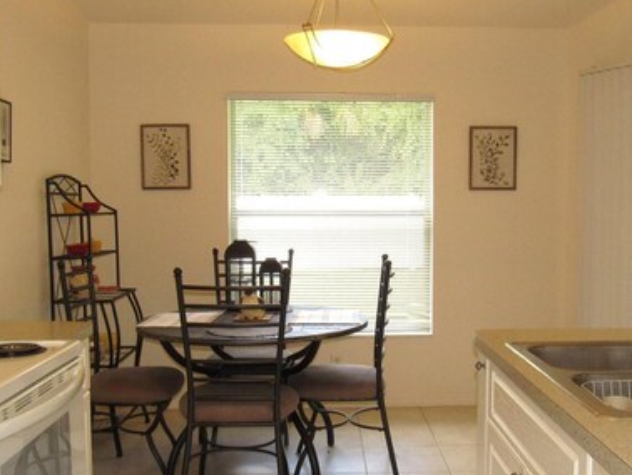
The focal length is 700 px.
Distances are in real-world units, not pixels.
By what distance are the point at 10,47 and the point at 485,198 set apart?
2.88m

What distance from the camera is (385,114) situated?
15.0 feet

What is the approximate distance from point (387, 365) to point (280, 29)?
229cm

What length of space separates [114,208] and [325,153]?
4.60 feet

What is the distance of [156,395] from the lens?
3263mm

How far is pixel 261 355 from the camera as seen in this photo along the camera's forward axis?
353 cm

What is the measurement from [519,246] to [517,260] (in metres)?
0.09

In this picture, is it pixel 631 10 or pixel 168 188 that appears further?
pixel 168 188

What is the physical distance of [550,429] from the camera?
4.95 ft

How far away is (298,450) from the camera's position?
3.55 metres

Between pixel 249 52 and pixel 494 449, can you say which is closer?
pixel 494 449

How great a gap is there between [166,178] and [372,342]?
1.71m

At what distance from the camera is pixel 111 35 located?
458 centimetres

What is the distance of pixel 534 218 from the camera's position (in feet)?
15.1

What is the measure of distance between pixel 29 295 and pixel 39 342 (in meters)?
1.54

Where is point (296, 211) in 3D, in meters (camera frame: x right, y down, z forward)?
(-0.12, -0.17, 4.61)

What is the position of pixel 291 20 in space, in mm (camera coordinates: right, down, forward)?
(-147, -1363, 4453)

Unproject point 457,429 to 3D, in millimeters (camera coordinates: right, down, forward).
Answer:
(846, 1145, 4097)

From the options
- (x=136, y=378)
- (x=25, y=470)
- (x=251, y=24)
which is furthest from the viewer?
(x=251, y=24)

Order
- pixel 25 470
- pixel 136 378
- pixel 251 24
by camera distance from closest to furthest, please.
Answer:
pixel 25 470 < pixel 136 378 < pixel 251 24

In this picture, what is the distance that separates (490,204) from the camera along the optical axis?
4583 millimetres

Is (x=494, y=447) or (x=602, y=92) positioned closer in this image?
(x=494, y=447)

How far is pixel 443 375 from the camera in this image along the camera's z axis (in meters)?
4.61
